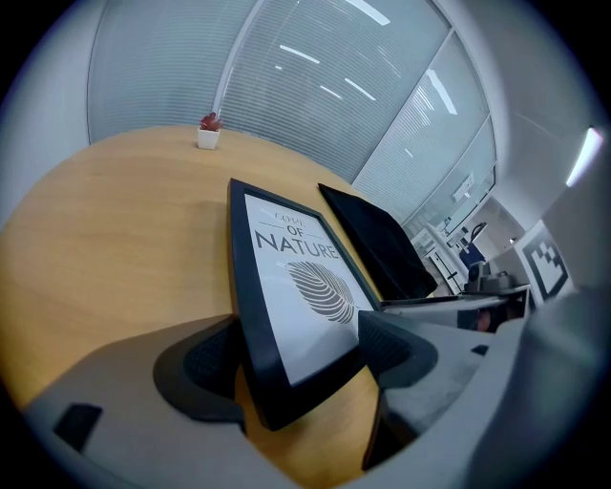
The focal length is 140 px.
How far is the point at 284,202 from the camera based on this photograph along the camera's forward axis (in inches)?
6.75

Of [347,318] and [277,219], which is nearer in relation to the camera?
[347,318]

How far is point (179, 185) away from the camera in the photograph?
0.16 meters

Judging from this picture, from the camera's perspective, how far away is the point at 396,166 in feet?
3.58

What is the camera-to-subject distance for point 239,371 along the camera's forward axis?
8.1cm

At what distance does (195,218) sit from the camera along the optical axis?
140 mm

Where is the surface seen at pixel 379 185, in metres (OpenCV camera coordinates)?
(0.724, -0.573, 1.235)

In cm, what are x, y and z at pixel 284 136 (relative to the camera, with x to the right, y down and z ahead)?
(-12.9, -71.4, 80.6)

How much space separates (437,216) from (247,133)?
8.860ft

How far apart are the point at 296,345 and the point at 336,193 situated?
0.37 metres

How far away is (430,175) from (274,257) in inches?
76.47

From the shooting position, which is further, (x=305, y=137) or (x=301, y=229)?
(x=305, y=137)

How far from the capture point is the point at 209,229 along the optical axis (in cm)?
13.9

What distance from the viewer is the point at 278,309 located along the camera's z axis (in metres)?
0.10

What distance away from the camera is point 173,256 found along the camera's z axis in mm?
103

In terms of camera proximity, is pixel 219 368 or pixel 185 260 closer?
pixel 219 368

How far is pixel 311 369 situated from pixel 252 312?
0.06 m

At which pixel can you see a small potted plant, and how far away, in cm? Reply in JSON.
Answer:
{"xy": [208, 134], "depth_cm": 24.6}
